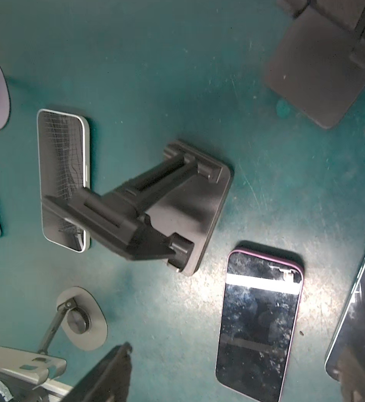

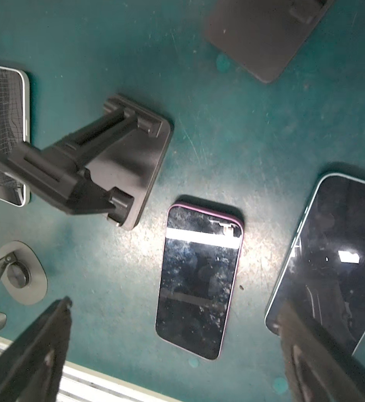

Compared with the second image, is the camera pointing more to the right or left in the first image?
Left
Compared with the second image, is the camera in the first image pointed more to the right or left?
Left
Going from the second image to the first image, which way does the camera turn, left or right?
Left
